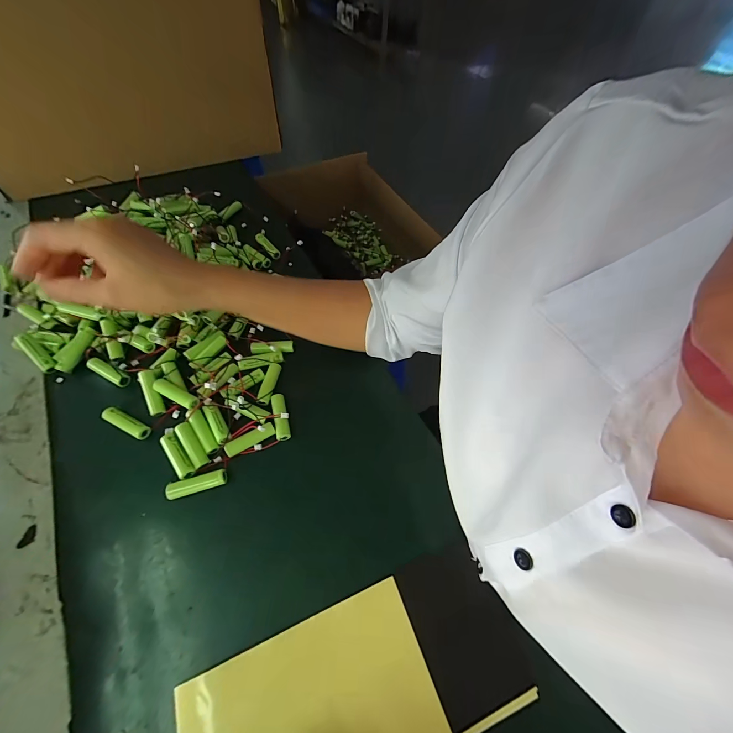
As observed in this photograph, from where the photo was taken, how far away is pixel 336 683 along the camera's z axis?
0.233 m

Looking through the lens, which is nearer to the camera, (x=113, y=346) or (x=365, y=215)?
(x=113, y=346)

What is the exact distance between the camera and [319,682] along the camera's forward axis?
23.2 cm

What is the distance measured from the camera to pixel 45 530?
27.8 centimetres

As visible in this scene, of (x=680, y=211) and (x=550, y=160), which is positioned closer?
(x=680, y=211)

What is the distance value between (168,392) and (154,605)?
18.4 centimetres

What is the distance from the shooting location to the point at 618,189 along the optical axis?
0.147m

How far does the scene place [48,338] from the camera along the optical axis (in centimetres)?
37.1

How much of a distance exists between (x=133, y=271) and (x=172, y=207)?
31.3 centimetres

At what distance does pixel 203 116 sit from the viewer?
2.346ft

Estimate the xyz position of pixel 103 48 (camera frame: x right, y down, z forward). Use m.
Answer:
(-0.505, -0.613, 0.610)

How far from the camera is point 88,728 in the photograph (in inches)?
8.47

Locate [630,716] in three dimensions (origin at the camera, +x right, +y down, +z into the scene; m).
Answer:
(0.136, 0.180, 0.160)

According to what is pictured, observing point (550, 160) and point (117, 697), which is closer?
point (550, 160)

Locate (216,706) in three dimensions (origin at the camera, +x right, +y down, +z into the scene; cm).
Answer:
(-10.6, 24.1, 22.3)

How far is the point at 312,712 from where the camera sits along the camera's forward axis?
22.4 cm

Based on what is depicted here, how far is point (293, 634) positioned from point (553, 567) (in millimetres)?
200

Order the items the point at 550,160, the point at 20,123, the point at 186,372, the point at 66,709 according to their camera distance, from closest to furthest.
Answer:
1. the point at 550,160
2. the point at 66,709
3. the point at 186,372
4. the point at 20,123

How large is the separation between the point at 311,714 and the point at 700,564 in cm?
26.1

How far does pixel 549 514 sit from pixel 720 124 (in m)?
0.191

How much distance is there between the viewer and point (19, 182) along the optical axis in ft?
2.816

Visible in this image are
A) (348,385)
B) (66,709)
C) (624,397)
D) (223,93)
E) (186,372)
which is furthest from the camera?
(223,93)

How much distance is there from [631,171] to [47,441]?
1.655 feet
